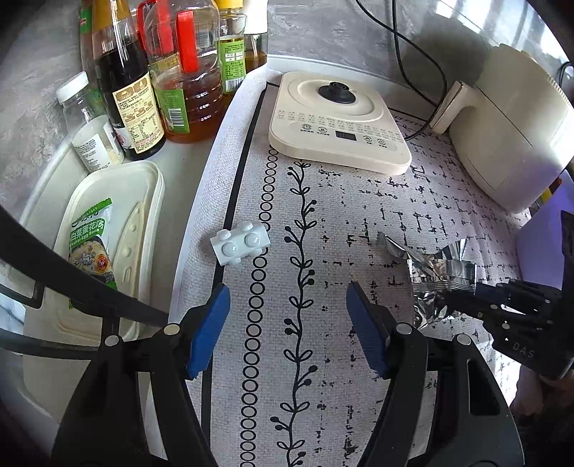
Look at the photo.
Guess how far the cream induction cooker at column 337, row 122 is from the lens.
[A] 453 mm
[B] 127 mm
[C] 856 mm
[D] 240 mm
[D] 240 mm
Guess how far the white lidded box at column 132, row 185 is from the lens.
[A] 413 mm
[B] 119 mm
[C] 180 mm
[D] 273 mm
[C] 180 mm
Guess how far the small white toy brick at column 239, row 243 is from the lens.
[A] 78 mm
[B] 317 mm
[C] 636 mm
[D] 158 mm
[D] 158 mm
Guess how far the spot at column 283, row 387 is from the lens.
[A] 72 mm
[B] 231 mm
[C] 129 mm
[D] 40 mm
[C] 129 mm
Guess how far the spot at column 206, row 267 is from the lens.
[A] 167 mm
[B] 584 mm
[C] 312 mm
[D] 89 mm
[A] 167 mm
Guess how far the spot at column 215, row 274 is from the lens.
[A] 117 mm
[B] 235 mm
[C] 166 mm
[C] 166 mm
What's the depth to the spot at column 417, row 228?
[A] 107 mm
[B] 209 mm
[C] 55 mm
[B] 209 mm
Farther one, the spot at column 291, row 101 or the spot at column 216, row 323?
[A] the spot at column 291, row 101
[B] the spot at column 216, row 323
[A] the spot at column 291, row 101
